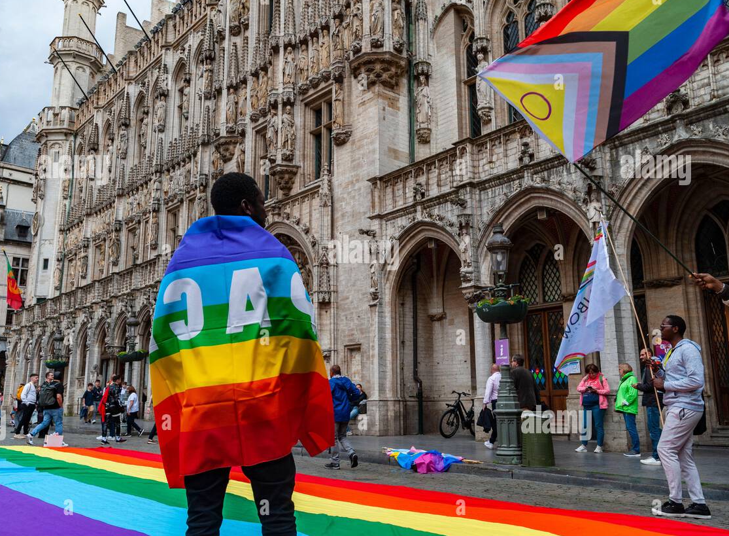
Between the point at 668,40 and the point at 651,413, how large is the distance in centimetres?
630

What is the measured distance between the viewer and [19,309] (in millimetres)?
42810

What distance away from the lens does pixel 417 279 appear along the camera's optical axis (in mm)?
18797

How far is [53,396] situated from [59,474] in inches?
272

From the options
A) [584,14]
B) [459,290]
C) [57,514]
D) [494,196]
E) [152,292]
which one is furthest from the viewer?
[152,292]

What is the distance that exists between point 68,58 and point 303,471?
45489 millimetres

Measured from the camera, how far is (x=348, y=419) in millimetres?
11098

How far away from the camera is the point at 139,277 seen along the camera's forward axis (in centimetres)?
3179

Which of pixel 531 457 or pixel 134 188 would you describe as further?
pixel 134 188

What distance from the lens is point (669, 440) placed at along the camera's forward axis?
6.11 meters

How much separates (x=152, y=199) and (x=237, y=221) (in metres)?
31.2

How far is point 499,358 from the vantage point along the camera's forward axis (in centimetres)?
1159

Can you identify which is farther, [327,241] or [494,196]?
[327,241]

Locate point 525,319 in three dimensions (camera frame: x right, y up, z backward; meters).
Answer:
(4.48, -1.42, -17.26)

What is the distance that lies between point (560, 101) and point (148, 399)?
80.2 ft

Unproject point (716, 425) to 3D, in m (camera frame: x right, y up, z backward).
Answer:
(7.45, -3.33, -13.06)

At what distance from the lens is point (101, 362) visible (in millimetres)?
34821

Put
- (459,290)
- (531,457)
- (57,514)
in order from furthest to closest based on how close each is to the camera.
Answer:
(459,290) > (531,457) > (57,514)

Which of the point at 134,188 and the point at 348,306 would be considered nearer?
the point at 348,306

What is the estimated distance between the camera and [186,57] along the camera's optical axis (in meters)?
32.7

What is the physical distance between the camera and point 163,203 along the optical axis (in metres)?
31.6

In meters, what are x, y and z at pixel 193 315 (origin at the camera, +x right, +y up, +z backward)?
(-0.87, -0.24, -3.17)

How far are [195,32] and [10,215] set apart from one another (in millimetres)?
32439
